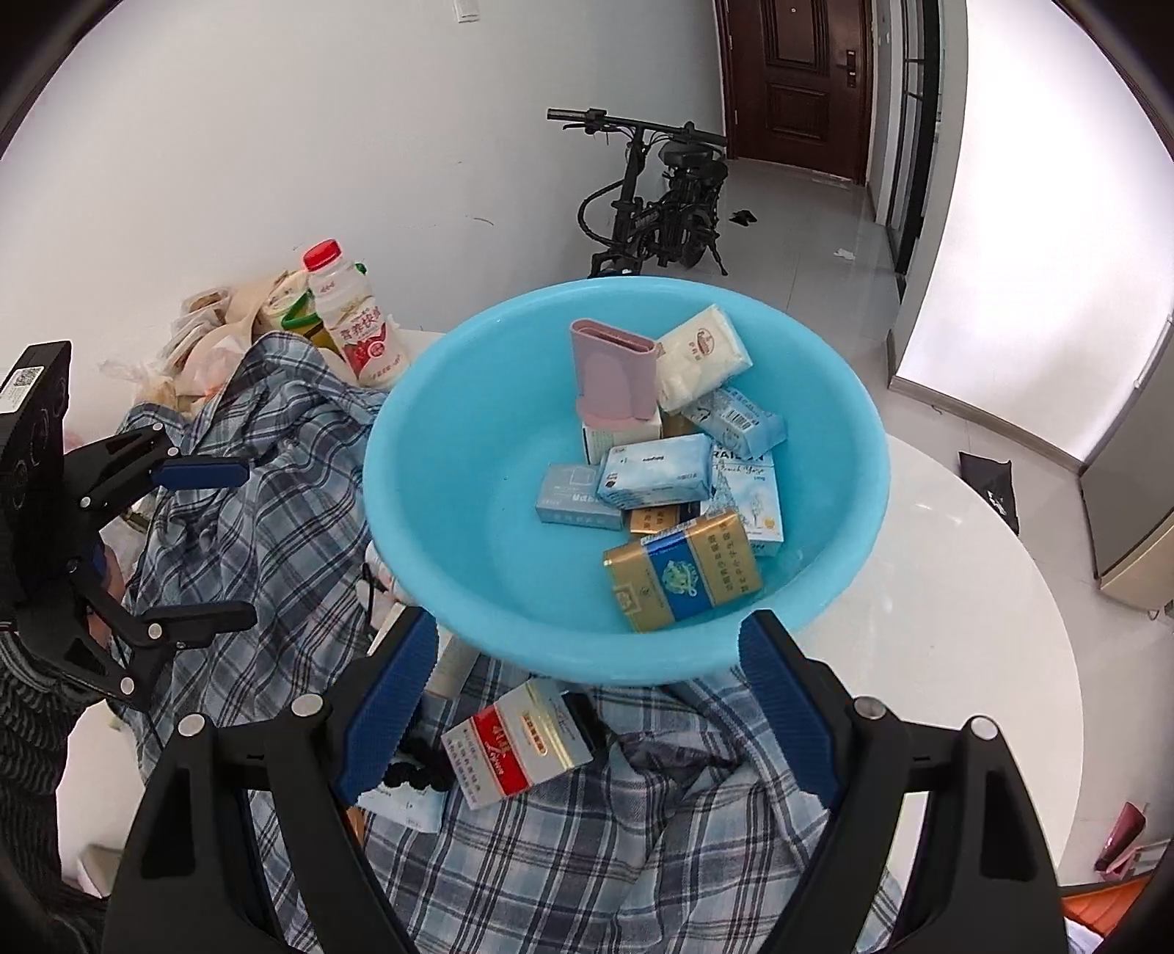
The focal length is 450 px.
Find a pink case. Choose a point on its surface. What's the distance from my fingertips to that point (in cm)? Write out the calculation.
Where the fingertips would meet: at (588, 616), depth ≈ 12.9 cm
Pink case: at (613, 359), depth ≈ 27.4 cm
Forward = object depth − fingertip depth = 27.4 − 12.9 = 14.5 cm
Right of the fingertips ≈ 1.7 cm
Down from the fingertips ≈ -12.0 cm
Straight-line distance = √(forward² + right² + down²) = √(14.5² + 1.7² + (-12.0)²) = 18.9 cm
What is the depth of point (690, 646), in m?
0.16
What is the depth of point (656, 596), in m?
0.26
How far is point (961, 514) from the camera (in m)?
0.29
